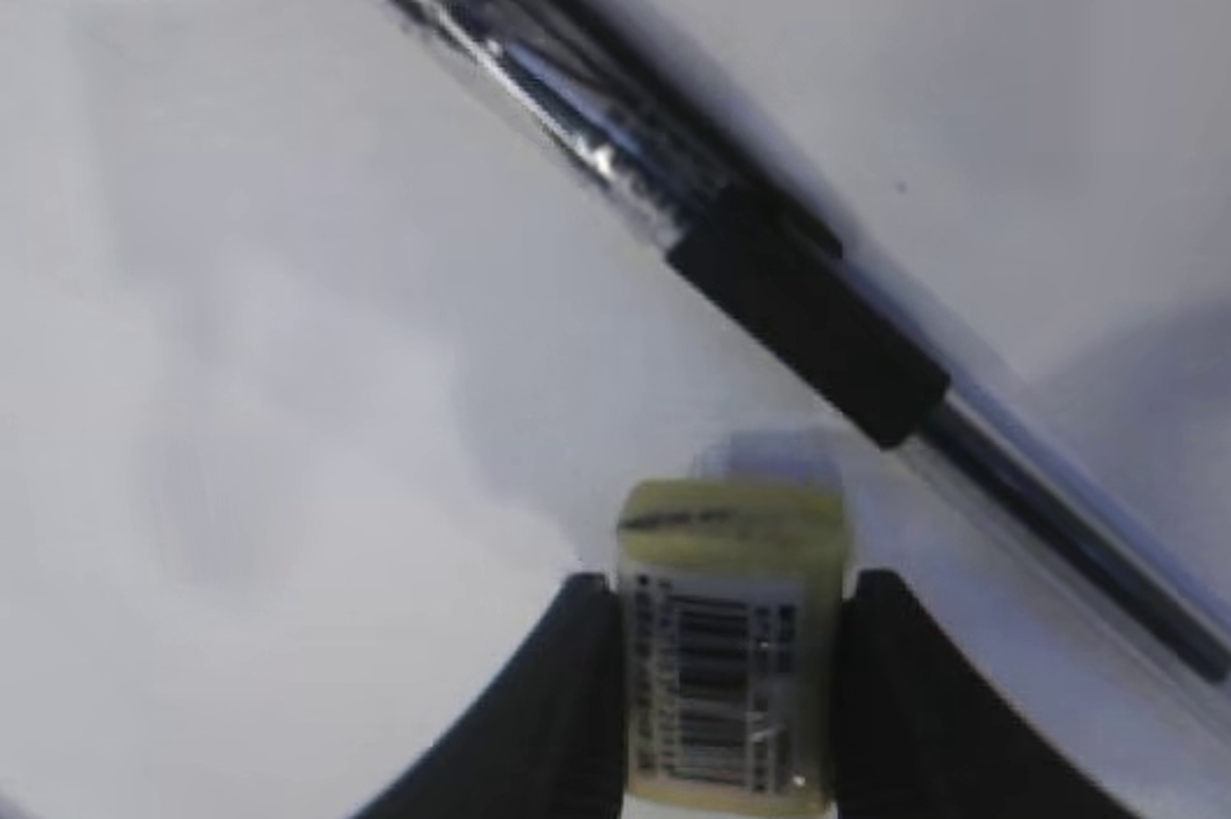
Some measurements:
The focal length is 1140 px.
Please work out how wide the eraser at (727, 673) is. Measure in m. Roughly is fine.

The eraser at (727, 673): about 0.02m.

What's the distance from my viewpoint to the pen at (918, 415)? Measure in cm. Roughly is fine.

Close to 12cm.

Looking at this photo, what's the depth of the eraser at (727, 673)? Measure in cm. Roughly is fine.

About 11cm.

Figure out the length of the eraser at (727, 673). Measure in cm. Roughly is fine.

It comes to about 3cm.

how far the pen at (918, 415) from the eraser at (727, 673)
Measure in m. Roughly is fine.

Around 0.03m, point to point.

